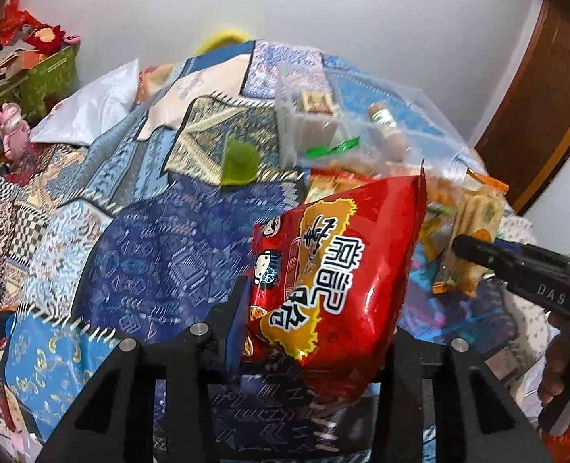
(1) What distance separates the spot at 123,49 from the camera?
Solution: That's 888 mm.
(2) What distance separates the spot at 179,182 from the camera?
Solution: That's 235 mm.
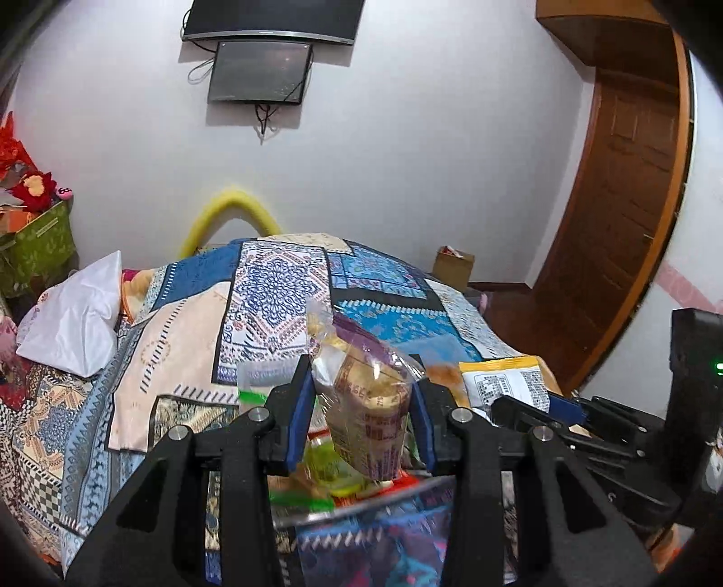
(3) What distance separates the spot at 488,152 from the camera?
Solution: That's 1302 mm.
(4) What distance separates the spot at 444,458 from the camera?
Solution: That's 63 mm.
